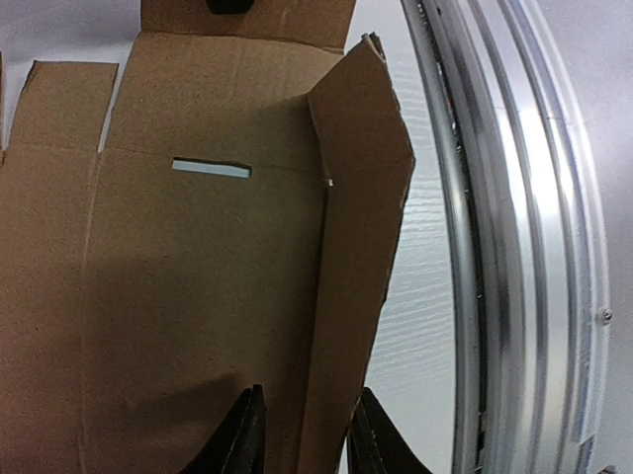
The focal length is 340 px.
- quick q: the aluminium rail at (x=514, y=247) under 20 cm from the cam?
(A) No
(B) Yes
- (B)
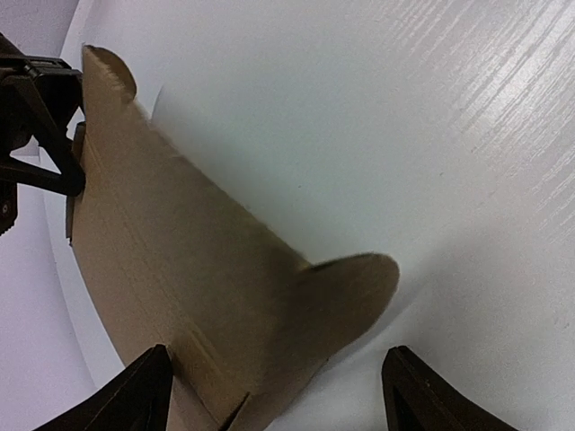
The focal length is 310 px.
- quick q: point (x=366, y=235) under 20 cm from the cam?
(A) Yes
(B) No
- (A)
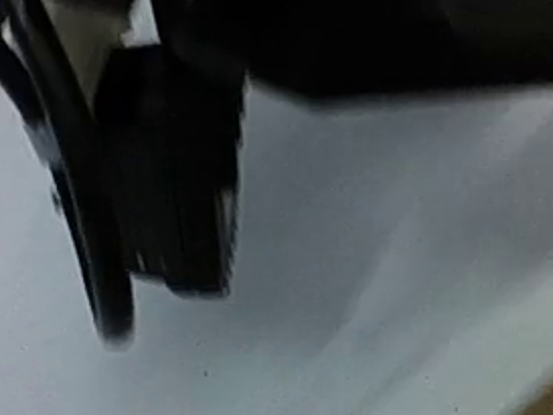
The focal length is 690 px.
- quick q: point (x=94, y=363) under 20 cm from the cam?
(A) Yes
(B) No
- (B)
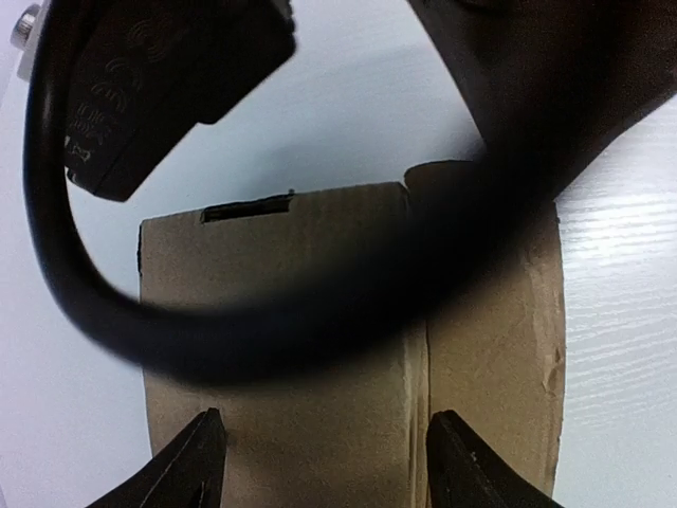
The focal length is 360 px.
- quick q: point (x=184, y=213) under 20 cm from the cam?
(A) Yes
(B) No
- (A)
